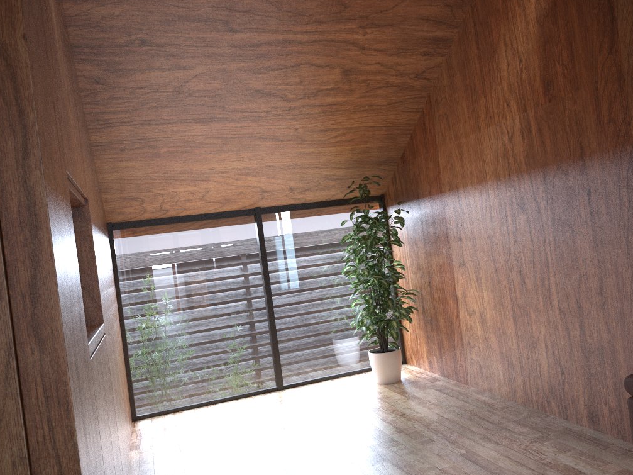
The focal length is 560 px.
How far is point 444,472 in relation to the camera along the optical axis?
267cm

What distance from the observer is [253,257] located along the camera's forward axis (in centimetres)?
474

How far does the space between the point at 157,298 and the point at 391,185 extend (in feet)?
7.23

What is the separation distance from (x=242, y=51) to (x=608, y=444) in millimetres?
2931

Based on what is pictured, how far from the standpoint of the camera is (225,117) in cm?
379

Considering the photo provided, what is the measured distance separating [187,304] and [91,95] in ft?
6.09

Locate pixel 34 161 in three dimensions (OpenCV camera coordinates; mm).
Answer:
(-758, -204, 1510)

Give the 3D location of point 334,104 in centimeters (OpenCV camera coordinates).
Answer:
(13, -94, 396)

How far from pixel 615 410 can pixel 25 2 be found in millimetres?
3030

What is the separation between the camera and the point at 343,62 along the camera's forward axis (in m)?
3.65

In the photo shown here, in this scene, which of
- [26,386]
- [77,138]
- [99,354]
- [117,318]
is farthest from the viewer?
[117,318]

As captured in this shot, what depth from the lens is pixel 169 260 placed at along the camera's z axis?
14.9ft

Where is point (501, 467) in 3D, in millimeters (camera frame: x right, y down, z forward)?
(884, 1097, 2646)

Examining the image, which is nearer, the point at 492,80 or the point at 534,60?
the point at 534,60

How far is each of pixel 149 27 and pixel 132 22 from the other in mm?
91

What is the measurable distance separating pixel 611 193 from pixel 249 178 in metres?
2.62

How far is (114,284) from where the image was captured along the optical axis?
13.9ft

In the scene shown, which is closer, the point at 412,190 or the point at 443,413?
the point at 443,413

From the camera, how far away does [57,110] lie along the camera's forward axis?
2.02 metres

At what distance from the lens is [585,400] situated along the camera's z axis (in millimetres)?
2974

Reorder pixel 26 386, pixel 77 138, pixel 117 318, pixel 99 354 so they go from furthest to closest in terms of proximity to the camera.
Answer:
pixel 117 318 > pixel 77 138 > pixel 99 354 > pixel 26 386

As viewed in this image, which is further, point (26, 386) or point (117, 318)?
point (117, 318)

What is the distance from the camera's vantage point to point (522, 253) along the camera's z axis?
3.33 meters
